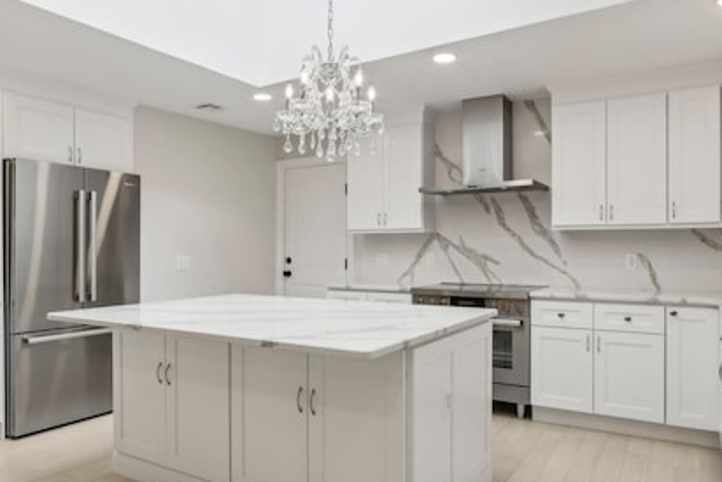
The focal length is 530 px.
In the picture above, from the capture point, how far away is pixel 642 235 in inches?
153

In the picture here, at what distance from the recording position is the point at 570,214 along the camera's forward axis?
12.7 ft

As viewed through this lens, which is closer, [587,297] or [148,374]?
[148,374]

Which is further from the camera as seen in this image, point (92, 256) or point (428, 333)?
point (92, 256)

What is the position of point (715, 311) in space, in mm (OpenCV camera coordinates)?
(2137, 423, 3091)

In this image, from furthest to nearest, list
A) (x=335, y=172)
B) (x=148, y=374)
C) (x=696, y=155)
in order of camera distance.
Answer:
1. (x=335, y=172)
2. (x=696, y=155)
3. (x=148, y=374)

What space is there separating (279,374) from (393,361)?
586 millimetres

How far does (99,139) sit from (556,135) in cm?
349

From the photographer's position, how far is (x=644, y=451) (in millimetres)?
3137

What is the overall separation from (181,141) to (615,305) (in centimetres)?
387

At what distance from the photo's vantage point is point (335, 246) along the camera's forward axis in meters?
5.47

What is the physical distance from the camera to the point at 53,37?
312 centimetres

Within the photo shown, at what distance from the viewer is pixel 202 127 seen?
5.12m

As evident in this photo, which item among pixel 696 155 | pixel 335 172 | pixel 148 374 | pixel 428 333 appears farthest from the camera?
pixel 335 172

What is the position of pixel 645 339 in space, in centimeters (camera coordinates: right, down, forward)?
(183, 63, 330)

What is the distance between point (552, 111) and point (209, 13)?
2.56 meters

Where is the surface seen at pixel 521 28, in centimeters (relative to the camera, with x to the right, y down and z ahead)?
(89, -118, 293)

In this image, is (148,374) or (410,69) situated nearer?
(148,374)

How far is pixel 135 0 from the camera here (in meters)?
3.22

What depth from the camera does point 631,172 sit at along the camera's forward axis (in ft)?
12.0

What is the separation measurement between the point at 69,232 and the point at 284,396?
97.1 inches

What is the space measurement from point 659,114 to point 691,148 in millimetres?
312

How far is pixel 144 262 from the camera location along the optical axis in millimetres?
4550
